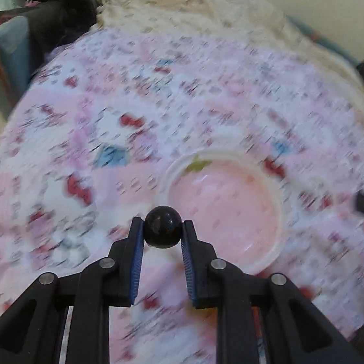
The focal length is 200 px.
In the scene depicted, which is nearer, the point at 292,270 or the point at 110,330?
the point at 110,330

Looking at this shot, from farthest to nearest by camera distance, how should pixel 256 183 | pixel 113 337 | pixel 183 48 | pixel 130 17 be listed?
1. pixel 130 17
2. pixel 183 48
3. pixel 256 183
4. pixel 113 337

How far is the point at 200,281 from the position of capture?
0.072 m

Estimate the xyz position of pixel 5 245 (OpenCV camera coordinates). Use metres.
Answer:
(-0.229, 0.088, 0.178)

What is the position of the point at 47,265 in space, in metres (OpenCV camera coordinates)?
(-0.160, 0.105, 0.189)

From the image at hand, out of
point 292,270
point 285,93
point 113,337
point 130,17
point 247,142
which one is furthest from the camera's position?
point 130,17

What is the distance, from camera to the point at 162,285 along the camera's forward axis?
210mm

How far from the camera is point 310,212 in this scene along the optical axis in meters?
0.312

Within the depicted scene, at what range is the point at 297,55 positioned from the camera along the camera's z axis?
749mm

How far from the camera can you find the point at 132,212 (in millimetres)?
259

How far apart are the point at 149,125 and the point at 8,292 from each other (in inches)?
13.09

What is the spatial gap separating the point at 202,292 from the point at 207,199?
233mm

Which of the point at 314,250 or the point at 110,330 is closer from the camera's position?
the point at 110,330

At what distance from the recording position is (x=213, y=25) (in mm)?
820

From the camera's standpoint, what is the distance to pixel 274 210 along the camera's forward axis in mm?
292

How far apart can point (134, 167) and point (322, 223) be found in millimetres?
349

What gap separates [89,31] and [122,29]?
0.464ft

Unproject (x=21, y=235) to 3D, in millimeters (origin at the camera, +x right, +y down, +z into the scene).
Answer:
(-208, 74, 194)

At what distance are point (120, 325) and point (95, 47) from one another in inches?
23.09

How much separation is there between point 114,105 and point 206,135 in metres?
0.182

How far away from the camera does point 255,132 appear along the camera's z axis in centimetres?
36.6

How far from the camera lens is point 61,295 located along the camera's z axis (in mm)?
58

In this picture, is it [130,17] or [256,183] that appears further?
[130,17]
